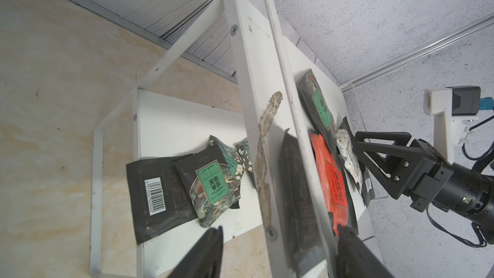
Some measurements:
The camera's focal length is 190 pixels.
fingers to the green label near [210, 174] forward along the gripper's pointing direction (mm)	141
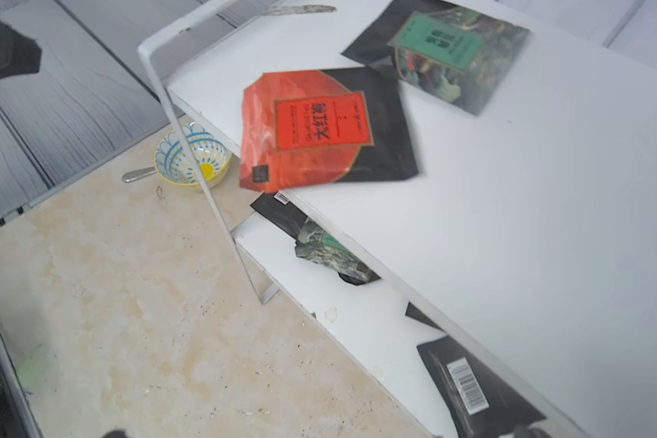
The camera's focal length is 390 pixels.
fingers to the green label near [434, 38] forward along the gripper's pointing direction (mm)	197
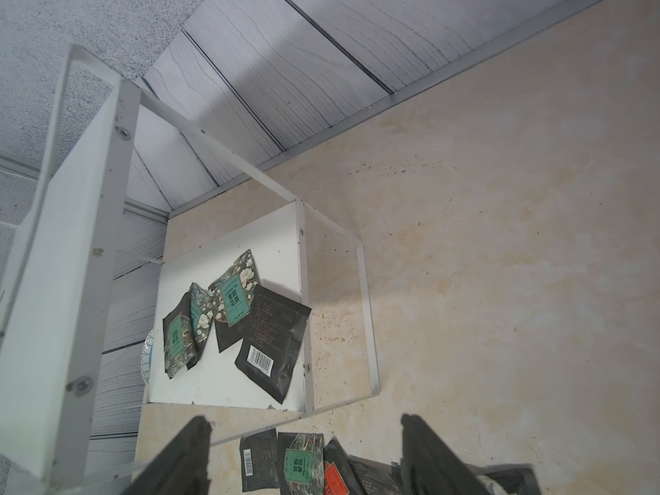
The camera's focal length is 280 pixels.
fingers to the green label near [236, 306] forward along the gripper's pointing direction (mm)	202
